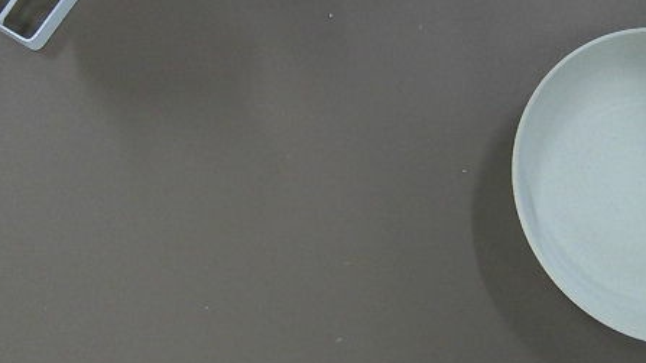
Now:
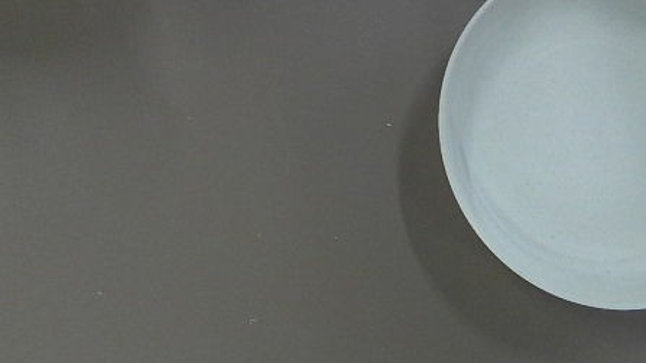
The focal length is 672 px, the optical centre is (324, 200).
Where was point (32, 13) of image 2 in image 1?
[158, 62]
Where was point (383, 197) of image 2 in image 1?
[458, 235]
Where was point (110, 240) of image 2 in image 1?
[217, 262]
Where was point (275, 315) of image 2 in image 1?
[359, 337]
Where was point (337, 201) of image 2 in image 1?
[417, 237]
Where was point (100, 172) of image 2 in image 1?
[210, 202]
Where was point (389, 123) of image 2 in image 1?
[465, 169]
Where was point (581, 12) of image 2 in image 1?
[639, 77]
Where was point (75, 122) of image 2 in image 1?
[191, 157]
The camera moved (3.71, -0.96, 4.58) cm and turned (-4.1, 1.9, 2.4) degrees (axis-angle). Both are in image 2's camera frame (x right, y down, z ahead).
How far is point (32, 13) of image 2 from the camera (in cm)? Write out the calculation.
Same point in image 1: (158, 62)
Lens distortion: small
Corrected for the turn = (158, 62) rotated by (4.1, -1.9, -2.4) degrees = (124, 17)
Shift in x = 124 - 32 = 92 px
Pixels from centre = 124 - 324 = -200 px
Depth = (focal length * move right - pixels from centre * move ahead) / shift = (672 * 3.71 - (-200) * 4.58) / 92 = (2493.12 - (-916)) / 92 = 3409.12 / 92 = 37.1 cm
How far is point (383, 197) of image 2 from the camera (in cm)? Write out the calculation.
Same point in image 1: (458, 235)
Lens distortion: small
Corrected for the turn = (458, 235) rotated by (4.1, -1.9, -2.4) degrees = (435, 182)
Shift in x = 435 - 383 = 52 px
Pixels from centre = 435 - 324 = 111 px
Depth = (focal length * move right - pixels from centre * move ahead) / shift = (672 * 3.71 - 111 * 4.58) / 52 = (2493.12 - 508.38) / 52 = 1984.74 / 52 = 38.2 cm
